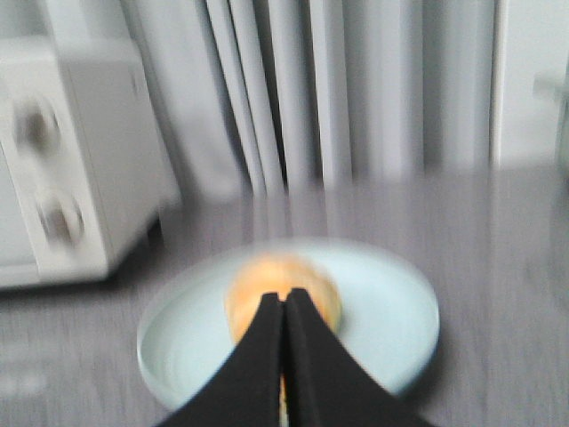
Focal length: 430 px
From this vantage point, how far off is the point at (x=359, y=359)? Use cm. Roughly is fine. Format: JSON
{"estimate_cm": 28}

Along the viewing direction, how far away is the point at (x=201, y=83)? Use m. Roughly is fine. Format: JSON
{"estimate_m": 0.66}

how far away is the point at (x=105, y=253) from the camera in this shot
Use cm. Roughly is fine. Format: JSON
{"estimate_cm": 38}

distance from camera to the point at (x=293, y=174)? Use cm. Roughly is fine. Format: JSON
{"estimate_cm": 69}

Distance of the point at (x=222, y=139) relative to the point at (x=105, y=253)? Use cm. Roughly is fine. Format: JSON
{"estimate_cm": 34}

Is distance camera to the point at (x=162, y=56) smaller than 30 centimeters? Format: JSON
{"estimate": false}

